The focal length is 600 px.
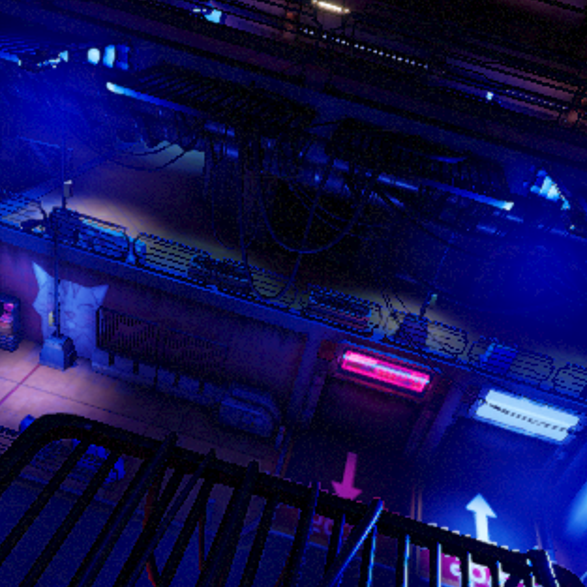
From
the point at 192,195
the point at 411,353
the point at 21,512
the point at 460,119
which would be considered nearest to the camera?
the point at 460,119

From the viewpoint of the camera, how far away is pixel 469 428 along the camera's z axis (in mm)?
22355

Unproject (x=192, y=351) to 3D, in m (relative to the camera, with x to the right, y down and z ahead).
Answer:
(-3.82, 2.33, 22.63)

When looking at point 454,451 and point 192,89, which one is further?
point 454,451

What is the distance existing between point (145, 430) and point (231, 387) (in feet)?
11.5

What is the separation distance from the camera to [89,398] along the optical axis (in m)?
21.7

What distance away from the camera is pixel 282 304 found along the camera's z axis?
22.1 meters

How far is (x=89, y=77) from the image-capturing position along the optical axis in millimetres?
13115

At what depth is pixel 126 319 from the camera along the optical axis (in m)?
22.6

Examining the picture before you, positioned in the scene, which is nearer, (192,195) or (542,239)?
(542,239)

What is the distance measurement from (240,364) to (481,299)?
419 inches

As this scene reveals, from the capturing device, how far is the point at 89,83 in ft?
43.2

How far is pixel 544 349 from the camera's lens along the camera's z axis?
2391 cm

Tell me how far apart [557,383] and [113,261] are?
54.3 ft

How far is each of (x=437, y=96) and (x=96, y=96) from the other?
7403 mm

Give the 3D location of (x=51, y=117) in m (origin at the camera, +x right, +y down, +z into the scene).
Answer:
(-12.56, -8.75, 33.42)

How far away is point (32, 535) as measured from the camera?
16273mm

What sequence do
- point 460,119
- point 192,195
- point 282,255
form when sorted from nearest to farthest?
point 460,119
point 282,255
point 192,195

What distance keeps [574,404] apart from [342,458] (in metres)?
8.39

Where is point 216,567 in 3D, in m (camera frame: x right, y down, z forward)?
(-0.33, 1.16, 2.37)

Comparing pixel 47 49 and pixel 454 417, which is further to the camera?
pixel 454 417

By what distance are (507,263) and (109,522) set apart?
42.0ft

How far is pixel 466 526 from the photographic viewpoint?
66.9 feet
